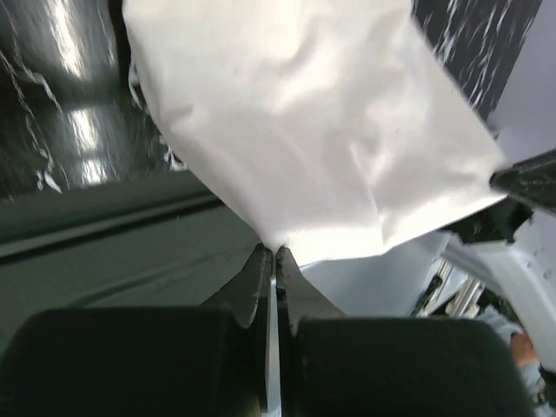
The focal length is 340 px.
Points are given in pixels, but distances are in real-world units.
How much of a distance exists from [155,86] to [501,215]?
1.285ft

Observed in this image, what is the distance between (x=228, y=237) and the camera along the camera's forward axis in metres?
0.32

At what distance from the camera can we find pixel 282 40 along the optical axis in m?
0.23

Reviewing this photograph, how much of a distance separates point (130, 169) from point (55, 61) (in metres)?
0.08

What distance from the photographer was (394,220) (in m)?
0.22

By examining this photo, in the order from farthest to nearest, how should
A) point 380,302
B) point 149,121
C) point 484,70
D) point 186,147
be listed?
point 380,302, point 484,70, point 149,121, point 186,147

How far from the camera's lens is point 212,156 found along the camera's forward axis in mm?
171

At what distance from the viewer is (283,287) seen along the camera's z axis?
0.319 ft

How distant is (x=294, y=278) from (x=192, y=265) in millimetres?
224

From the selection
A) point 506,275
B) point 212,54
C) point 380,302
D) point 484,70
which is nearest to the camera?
point 212,54

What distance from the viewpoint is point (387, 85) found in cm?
26.0

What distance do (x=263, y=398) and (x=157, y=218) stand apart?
0.717 ft

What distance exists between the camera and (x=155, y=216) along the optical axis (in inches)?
10.41

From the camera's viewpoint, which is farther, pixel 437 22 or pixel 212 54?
pixel 437 22

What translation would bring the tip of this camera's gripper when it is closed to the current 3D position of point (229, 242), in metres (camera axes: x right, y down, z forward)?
(-0.046, 0.011, 0.178)

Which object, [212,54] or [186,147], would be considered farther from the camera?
[212,54]

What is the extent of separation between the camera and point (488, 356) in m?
0.03

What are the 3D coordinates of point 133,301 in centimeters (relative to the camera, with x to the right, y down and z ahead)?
(-12.4, 7.7, 28.6)

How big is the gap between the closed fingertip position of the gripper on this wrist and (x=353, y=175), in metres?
0.09

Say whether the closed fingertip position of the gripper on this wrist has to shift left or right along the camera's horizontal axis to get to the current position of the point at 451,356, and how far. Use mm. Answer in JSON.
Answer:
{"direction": "right", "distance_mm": 18}

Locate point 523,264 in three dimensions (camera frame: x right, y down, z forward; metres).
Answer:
(0.287, 0.062, 0.394)

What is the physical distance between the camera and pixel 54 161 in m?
0.20

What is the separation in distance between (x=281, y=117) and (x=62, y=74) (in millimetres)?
127

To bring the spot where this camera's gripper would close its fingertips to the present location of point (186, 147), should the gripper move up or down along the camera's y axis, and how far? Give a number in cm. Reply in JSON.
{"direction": "up", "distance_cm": 5.4}

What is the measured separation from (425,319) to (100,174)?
0.768ft

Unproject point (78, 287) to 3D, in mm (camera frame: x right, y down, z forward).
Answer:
(-148, 56, 248)
